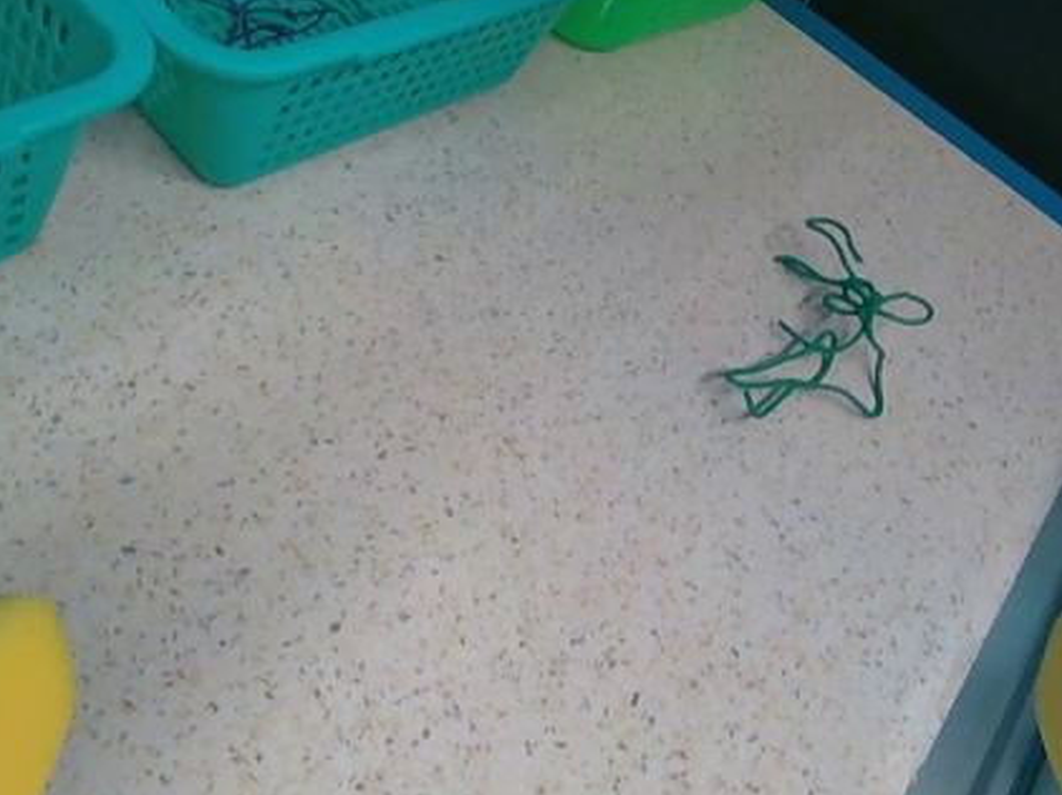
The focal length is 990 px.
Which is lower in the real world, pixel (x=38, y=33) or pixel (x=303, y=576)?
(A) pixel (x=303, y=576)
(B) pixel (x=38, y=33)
(A) pixel (x=303, y=576)
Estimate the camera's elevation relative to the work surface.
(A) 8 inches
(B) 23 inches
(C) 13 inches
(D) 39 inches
(C) 13 inches
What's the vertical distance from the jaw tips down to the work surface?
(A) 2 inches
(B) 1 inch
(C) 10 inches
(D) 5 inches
(C) 10 inches
